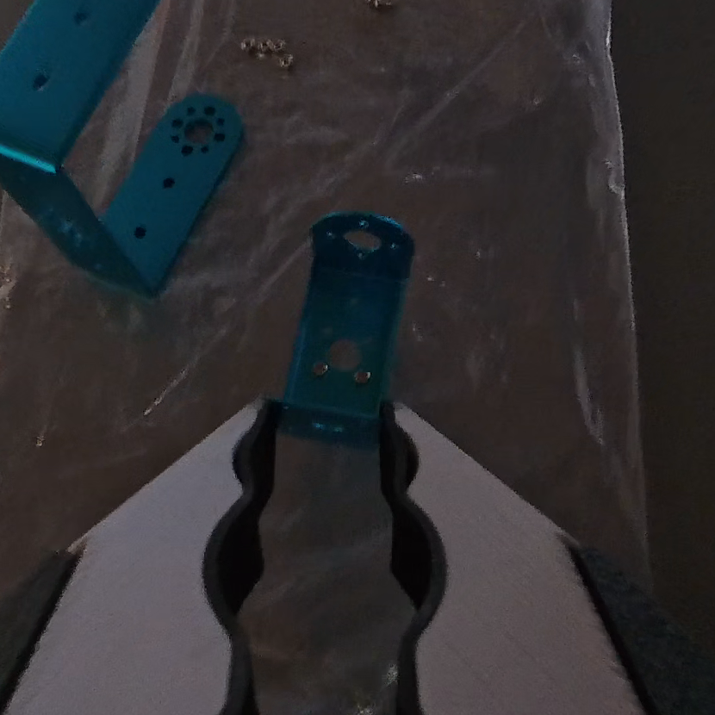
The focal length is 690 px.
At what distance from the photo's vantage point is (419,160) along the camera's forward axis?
206 millimetres

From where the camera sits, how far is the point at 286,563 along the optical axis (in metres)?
0.162

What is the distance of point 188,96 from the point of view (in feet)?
0.715

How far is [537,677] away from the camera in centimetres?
7.2

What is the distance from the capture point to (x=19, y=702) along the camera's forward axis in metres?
0.066

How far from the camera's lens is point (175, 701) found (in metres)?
0.067

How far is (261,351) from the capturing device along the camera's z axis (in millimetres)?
186

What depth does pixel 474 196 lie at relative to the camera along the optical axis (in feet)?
0.655

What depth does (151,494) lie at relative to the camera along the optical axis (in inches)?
4.01
